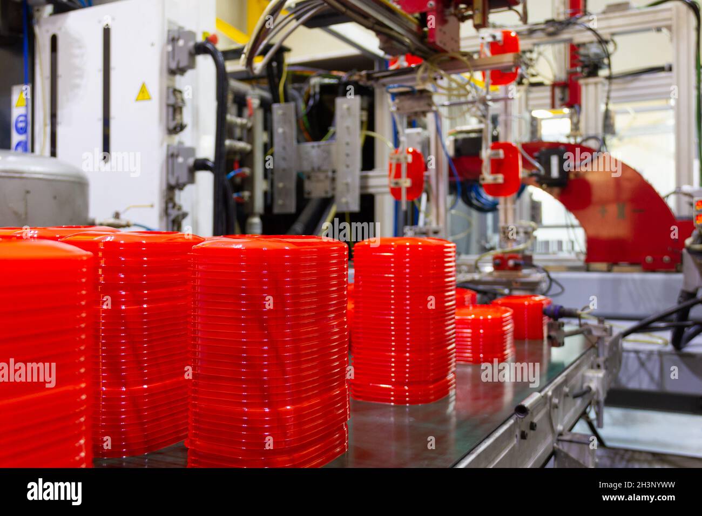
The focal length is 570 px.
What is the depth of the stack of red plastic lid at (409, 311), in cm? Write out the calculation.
Edge pixels: (404, 237), (402, 404)
Physical size ≈ 33.0 cm
Apparent size = √((404 - 402)² + (404 - 237)²) = 167 px
Depth = focal length × physical size / apparent size = 570 × 33.0 / 167 = 112.6 cm
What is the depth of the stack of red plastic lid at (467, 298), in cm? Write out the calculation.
Edge pixels: (455, 297), (477, 297)
Physical size ≈ 6.9 cm
Apparent size = 477 - 455 = 22 px
Depth = focal length × physical size / apparent size = 570 × 6.9 / 22 = 178.8 cm
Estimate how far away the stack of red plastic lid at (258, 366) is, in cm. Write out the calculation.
Edge pixels: (266, 236), (266, 468)
Physical size ≈ 29.0 cm
Apparent size = 468 - 236 = 232 px
Depth = focal length × physical size / apparent size = 570 × 29.0 / 232 = 71.2 cm
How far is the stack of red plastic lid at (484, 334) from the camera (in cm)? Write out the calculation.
Edge pixels: (484, 304), (484, 363)
Physical size ≈ 15.4 cm
Apparent size = 363 - 304 = 59 px
Depth = focal length × physical size / apparent size = 570 × 15.4 / 59 = 148.8 cm
